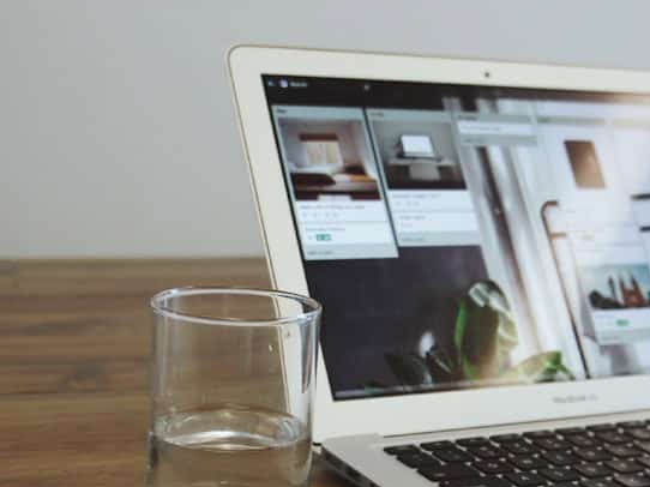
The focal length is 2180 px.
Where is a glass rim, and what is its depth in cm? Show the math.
Location: (224, 289)
Edges: (150, 302), (322, 310)
Size in pixels = sqrt((322 - 150)^2 + (310 - 302)^2) = 172 px
True size: about 6.8 cm
Distance from the camera = focal length * true size / size in pixels = 2180 * 6.8 / 172 = 86.2 cm
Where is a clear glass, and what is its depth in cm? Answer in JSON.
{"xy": [230, 427], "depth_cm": 84.4}
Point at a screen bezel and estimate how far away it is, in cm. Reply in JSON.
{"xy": [525, 394], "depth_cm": 103.1}
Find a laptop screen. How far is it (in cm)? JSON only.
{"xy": [504, 234], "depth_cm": 106.0}
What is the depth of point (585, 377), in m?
1.059
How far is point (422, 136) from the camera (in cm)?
104.6
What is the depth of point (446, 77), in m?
1.062
